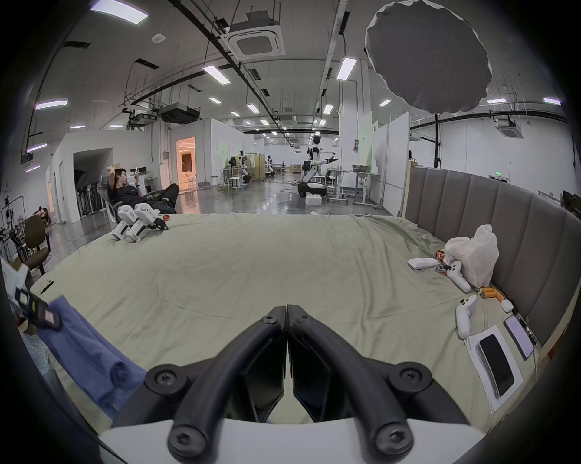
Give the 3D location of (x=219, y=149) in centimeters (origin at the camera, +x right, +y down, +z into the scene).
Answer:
(-293.1, -341.4, 613.4)

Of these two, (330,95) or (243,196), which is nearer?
(243,196)

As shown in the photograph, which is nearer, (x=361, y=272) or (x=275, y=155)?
(x=361, y=272)

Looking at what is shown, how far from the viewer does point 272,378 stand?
72 millimetres

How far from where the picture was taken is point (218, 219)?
923mm

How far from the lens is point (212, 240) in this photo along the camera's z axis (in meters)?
0.67

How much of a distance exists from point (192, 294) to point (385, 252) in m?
0.63

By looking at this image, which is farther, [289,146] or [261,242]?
[289,146]

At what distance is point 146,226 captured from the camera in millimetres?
713

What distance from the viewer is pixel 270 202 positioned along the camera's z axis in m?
3.75

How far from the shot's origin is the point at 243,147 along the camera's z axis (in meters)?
6.80

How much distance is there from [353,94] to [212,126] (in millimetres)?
5454

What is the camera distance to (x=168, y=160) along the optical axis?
5791 mm

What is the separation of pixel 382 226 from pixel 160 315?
96.7cm

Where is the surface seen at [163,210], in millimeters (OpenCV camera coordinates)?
(-1044, -182, 1156)

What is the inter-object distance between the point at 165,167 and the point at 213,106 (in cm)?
327.8

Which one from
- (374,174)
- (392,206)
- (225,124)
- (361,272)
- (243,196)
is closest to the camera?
(361,272)

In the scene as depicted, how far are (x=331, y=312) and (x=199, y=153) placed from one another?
7565 millimetres

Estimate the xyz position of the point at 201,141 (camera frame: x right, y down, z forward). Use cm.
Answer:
(-363.8, -369.9, 573.6)

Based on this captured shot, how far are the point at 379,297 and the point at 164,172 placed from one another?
319.22 inches

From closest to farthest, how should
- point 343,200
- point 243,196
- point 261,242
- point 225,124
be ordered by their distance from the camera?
point 261,242, point 343,200, point 243,196, point 225,124

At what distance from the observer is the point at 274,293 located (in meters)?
0.40

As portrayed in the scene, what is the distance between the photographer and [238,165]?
5956 millimetres
